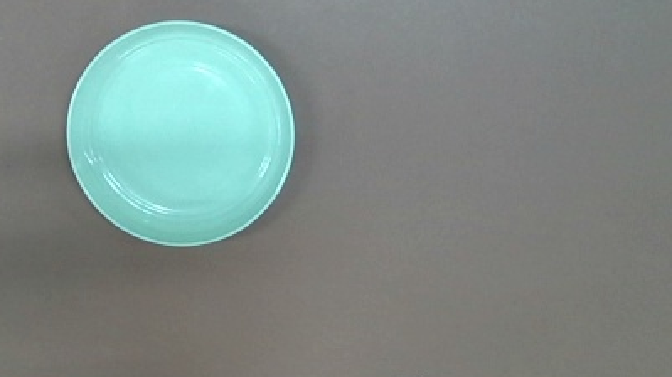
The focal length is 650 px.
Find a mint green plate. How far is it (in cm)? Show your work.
Location: (179, 110)
Edges: (68, 132), (293, 132)
Size in pixels = 293 - 68 = 225 px
Real size ≈ 19.7 cm
Depth = focal length * real size / size in pixels = 650 * 19.7 / 225 = 56.9 cm
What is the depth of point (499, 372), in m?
0.623
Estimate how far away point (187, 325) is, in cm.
62.3
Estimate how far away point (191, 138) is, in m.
0.590
